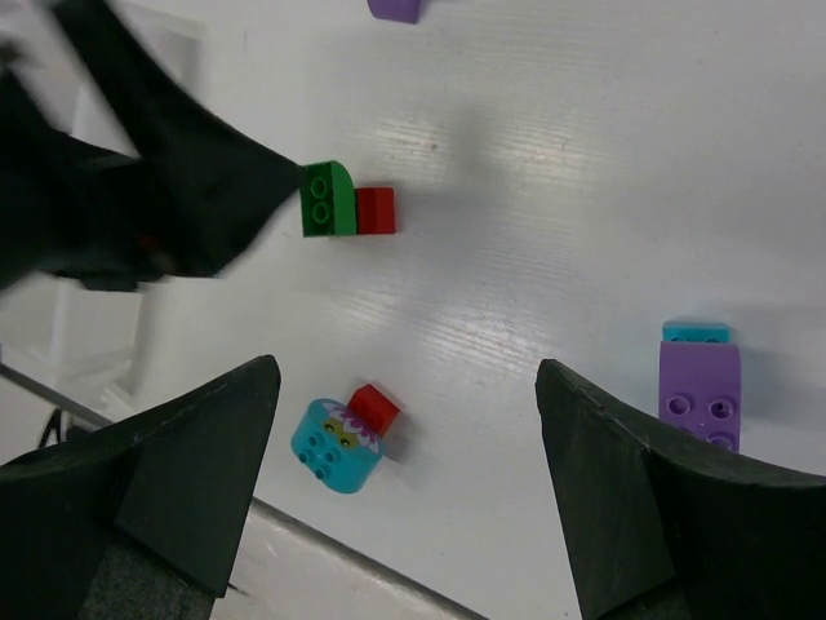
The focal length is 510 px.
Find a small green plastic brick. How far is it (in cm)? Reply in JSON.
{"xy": [328, 190], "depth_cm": 32.0}
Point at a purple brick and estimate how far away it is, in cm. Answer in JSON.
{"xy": [701, 399], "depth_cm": 21.4}
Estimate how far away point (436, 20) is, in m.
0.320
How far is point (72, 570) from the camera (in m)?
0.066
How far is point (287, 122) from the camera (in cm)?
38.3
